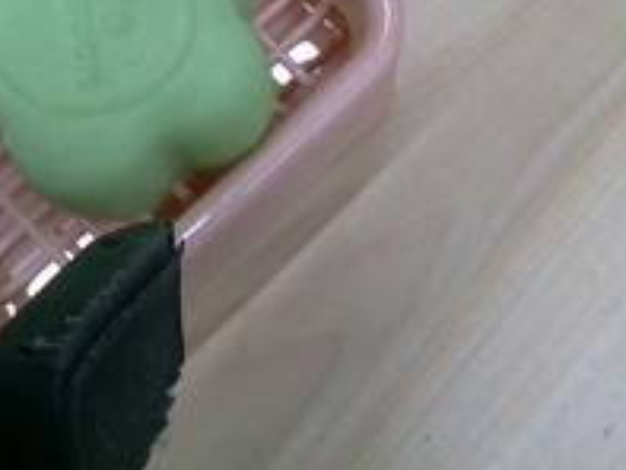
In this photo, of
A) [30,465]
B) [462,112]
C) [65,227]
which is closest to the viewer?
[30,465]

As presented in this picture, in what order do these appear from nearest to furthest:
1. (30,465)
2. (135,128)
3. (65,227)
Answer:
1. (30,465)
2. (135,128)
3. (65,227)

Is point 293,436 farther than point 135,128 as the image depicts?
Yes

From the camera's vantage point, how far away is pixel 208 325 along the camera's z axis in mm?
170

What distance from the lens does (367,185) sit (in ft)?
0.576

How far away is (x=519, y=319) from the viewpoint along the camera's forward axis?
0.170 metres

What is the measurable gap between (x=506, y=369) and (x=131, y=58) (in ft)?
0.367

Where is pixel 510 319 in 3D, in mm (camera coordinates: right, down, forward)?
(50, 21, 170)

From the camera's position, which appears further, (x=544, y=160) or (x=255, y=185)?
(x=544, y=160)

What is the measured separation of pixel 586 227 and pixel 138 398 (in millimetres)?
132

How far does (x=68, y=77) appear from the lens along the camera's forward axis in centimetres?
12.5

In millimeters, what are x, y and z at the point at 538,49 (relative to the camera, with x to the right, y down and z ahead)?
(61, -50, 182)

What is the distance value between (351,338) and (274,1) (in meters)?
0.084

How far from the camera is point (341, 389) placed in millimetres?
168

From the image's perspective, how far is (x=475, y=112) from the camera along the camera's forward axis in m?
0.179

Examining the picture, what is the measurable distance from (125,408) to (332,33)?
4.48 inches

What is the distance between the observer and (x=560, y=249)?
0.173 meters

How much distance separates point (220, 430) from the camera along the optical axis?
166 mm

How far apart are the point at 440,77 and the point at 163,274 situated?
0.383 ft

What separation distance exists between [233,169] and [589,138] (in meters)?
0.097

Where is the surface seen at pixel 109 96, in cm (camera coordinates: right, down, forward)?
(-3.6, -2.5, 12.5)

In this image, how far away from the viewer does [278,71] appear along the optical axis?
0.539 feet

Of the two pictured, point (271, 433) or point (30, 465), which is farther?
point (271, 433)
